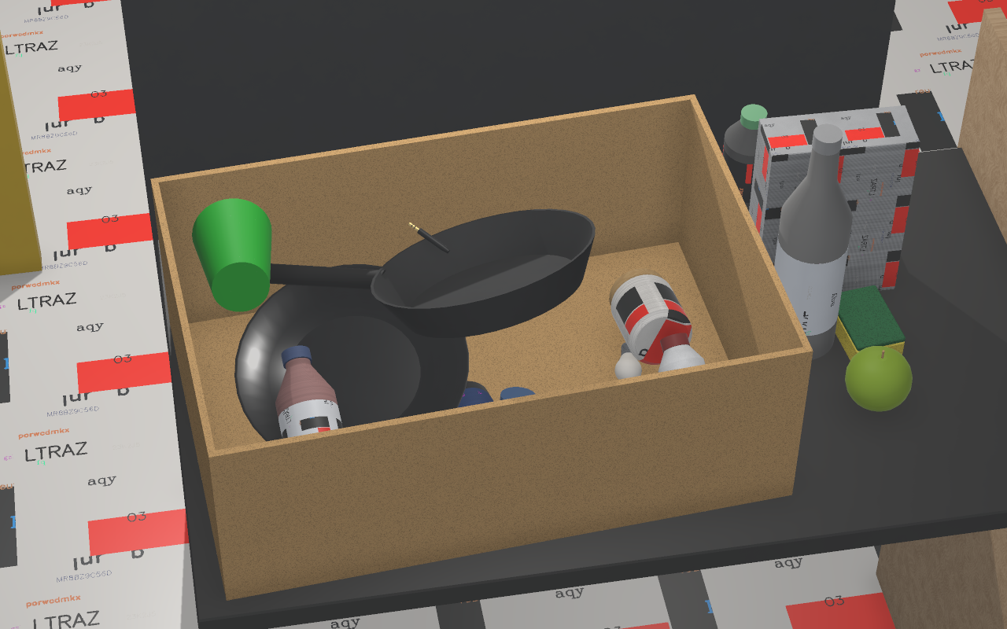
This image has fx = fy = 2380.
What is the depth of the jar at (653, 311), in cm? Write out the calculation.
Physical span ≈ 7.1 cm
Endpoints: (620, 330), (677, 299)
Span in the image = sqrt((677 - 620)^2 + (330 - 299)^2) = 65 px
Depth = focal length * physical span / span in the image = 2380 * 7.1 / 65 = 260.0 cm
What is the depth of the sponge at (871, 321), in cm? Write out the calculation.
Physical span ≈ 6.4 cm
Endpoints: (836, 325), (894, 319)
Span in the image = sqrt((894 - 836)^2 + (325 - 319)^2) = 58 px
Depth = focal length * physical span / span in the image = 2380 * 6.4 / 58 = 262.6 cm
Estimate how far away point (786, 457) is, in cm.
246.0
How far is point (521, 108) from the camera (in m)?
3.167
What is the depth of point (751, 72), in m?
3.193
